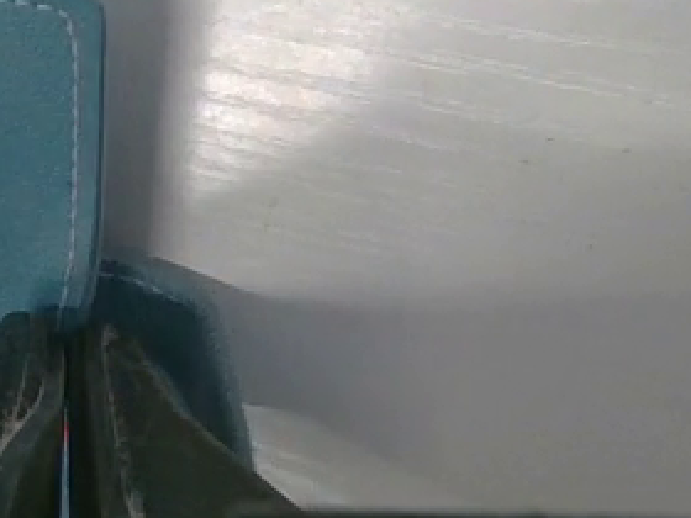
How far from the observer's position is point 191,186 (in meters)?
0.147

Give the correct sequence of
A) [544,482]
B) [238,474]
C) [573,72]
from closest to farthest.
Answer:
[238,474] → [573,72] → [544,482]

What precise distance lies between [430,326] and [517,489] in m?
0.024

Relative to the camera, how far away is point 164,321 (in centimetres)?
15.3

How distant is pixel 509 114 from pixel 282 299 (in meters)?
0.040

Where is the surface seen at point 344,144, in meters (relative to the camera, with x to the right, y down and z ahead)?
(-0.001, -0.014, 0.137)

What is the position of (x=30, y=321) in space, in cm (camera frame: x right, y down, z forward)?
(-4.0, 0.8, 13.4)

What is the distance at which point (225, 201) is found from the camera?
5.75 inches

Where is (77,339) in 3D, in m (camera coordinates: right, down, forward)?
(-0.036, 0.011, 0.139)

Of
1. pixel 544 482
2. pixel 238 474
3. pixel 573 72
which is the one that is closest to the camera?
pixel 238 474

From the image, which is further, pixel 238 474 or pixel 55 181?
pixel 55 181

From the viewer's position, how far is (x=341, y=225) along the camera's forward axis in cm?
14.2

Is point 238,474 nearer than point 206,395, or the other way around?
point 238,474

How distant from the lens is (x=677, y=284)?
0.132 metres

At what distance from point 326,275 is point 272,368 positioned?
0.057ft

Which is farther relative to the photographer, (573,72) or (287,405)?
(287,405)

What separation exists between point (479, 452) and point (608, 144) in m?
0.044

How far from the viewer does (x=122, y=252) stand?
0.509 ft

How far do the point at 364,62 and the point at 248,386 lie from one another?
5.1 cm

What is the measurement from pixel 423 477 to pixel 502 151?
0.155ft

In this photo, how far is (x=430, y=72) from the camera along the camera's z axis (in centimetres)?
13.1

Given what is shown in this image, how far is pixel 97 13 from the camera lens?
0.132 metres

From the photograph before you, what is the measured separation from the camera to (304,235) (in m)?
0.144
